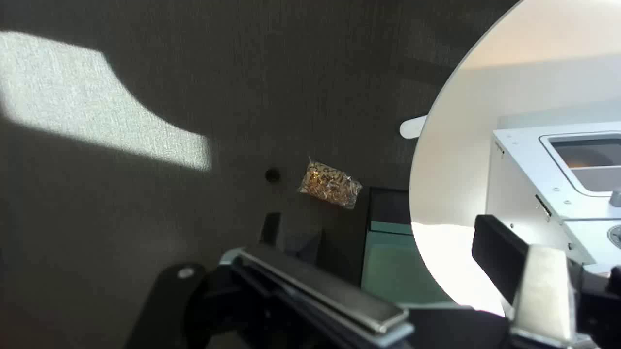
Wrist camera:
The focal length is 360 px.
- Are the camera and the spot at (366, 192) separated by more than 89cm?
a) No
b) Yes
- b
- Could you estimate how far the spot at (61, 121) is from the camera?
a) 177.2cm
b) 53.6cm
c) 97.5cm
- a
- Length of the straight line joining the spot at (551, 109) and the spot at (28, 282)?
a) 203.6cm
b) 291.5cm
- b
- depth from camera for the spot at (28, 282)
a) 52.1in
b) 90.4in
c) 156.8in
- b
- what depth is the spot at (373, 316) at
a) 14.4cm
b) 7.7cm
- b
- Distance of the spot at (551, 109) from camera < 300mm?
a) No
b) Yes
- a
